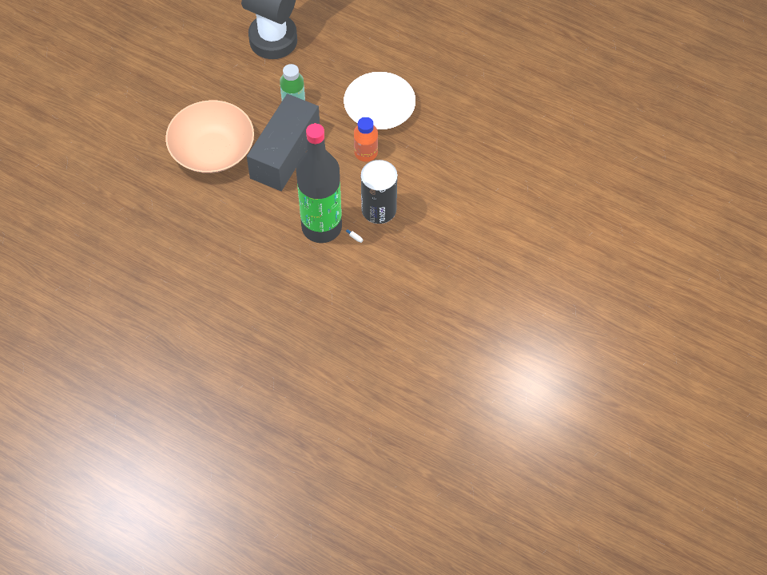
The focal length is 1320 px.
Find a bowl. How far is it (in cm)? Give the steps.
Position in the image: (209, 136)
Endpoints: (165, 136), (253, 136)
Apparent size = 253 - 165 = 88 px
Actual size ≈ 16.8 cm
Distance = focal length × actual size / apparent size = 1320 × 16.8 / 88 = 252.0 cm
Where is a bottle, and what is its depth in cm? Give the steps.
Position in the image: (292, 82)
Endpoints: (290, 64), (292, 95)
Apparent size = √((292 - 290)² + (95 - 64)²) = 31 px
Actual size ≈ 5.9 cm
Distance = focal length × actual size / apparent size = 1320 × 5.9 / 31 = 251.2 cm
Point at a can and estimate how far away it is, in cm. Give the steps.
Position in the image: (379, 192)
Endpoints: (361, 191), (396, 191)
Apparent size = 396 - 361 = 35 px
Actual size ≈ 6.4 cm
Distance = focal length × actual size / apparent size = 1320 × 6.4 / 35 = 241.4 cm
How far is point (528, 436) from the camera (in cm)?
225.9
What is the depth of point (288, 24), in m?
2.66
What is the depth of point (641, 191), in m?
2.50
